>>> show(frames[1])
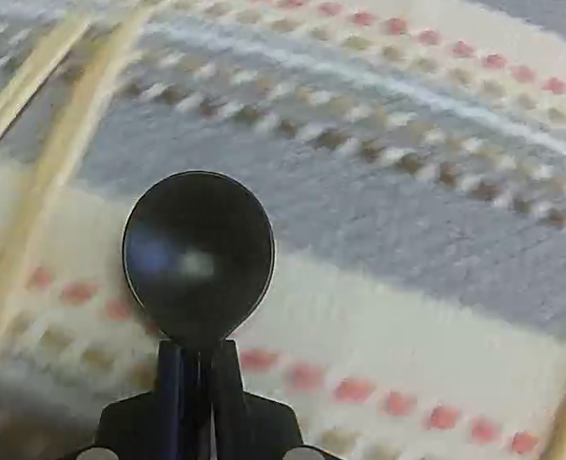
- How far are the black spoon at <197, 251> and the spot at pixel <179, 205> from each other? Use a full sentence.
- As the crow flies, the black spoon at <197, 251> to the spot at pixel <179, 205> is 1.3 centimetres.
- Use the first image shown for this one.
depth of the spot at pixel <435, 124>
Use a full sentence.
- From the lens, the spot at pixel <435, 124> is about 16.3 centimetres away.
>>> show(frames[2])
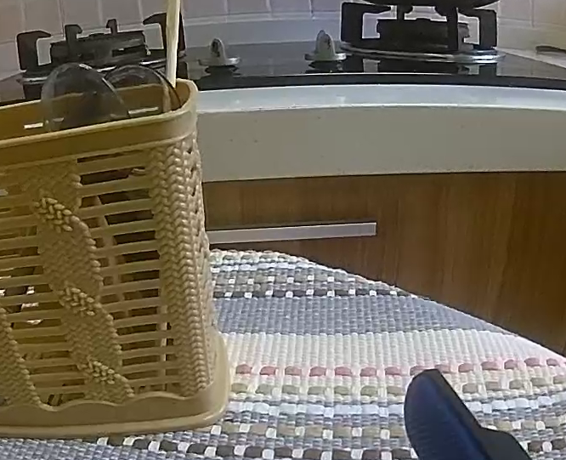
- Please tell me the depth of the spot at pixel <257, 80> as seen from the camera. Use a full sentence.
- The spot at pixel <257, 80> sits 42.4 centimetres from the camera.
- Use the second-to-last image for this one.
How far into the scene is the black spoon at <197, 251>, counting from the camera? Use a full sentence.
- The camera sees the black spoon at <197, 251> at a depth of 13.1 centimetres.
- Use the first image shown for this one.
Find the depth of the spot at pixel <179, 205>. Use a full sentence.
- The estimated depth of the spot at pixel <179, 205> from the camera is 13.4 centimetres.
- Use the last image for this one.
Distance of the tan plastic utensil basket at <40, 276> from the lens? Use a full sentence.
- The distance between the lens and the tan plastic utensil basket at <40, 276> is 18.3 centimetres.
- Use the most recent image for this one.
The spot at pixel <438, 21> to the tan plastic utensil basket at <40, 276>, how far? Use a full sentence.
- As the crow flies, the spot at pixel <438, 21> to the tan plastic utensil basket at <40, 276> is 57.2 centimetres.
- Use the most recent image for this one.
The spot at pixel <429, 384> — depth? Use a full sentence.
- Along the camera's viewing axis, the spot at pixel <429, 384> is 10.6 centimetres out.
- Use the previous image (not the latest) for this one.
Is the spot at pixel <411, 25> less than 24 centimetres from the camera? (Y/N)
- Y
